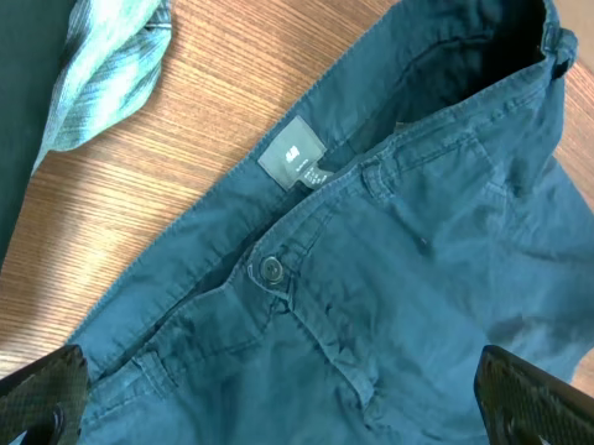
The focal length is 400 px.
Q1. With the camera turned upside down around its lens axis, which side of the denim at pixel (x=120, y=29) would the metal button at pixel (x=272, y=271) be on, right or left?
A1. Left

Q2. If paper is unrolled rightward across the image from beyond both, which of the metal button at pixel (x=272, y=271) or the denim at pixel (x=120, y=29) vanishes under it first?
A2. The denim

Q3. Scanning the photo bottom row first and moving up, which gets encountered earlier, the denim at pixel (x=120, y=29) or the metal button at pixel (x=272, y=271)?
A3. The metal button

